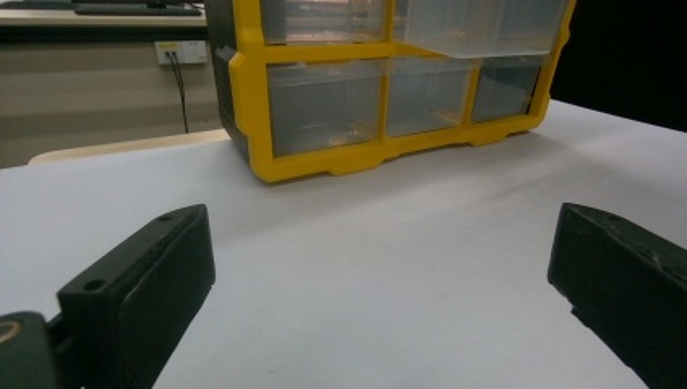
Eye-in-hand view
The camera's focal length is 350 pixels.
### Depth to the white tabletop at (405, 211), please. Give it in cm.
Approximately 29.6 cm.

### Depth to the spot at (240, 287), please. Give it in cm.
Approximately 21.5 cm.

### Depth to the spot at (305, 234), please. Give it in cm.
Approximately 26.5 cm.

